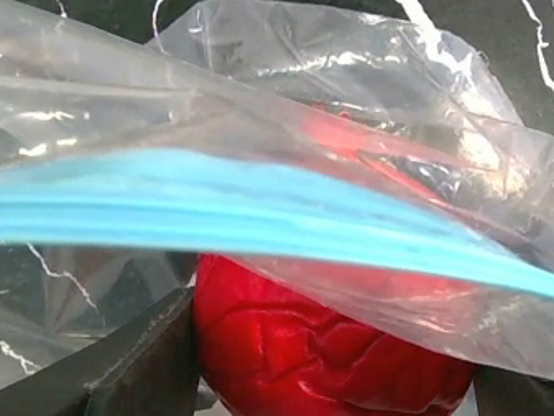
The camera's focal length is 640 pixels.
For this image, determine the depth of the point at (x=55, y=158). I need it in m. 0.175
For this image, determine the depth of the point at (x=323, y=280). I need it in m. 0.112
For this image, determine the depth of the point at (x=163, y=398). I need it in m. 0.118
